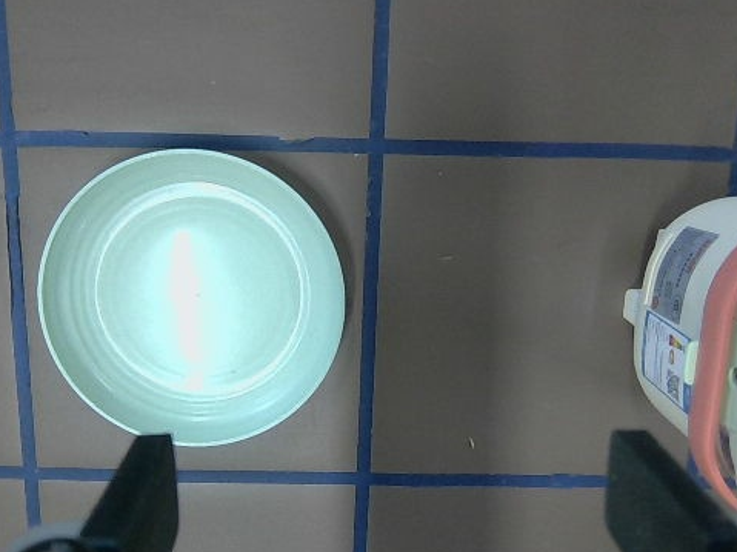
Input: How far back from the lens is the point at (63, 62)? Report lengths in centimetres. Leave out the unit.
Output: 45.5
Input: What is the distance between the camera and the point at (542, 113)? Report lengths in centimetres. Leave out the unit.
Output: 47.8
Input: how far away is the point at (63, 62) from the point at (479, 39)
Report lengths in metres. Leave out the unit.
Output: 0.272
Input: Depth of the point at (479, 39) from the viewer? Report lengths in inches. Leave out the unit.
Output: 18.5
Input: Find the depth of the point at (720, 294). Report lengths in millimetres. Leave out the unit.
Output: 338
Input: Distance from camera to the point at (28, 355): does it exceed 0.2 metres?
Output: Yes.
